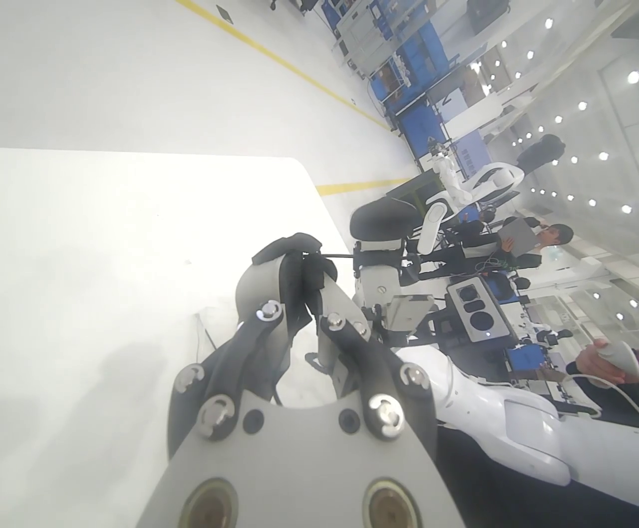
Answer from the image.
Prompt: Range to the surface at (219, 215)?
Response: Approx. 0.413 m

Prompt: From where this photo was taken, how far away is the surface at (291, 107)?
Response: Approx. 2.228 m

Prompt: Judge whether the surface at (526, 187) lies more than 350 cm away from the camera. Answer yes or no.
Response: Yes

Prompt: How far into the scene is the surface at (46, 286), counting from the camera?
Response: Approx. 0.230 m

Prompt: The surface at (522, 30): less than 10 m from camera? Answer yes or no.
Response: Yes

